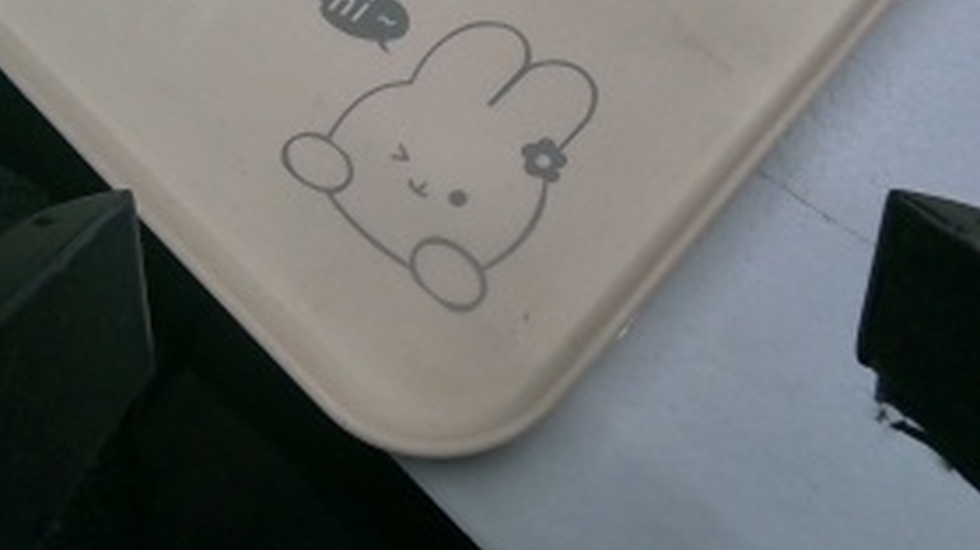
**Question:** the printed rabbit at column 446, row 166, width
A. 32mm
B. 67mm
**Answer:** B.

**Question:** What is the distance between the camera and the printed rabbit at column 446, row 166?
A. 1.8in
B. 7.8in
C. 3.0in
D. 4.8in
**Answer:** B.

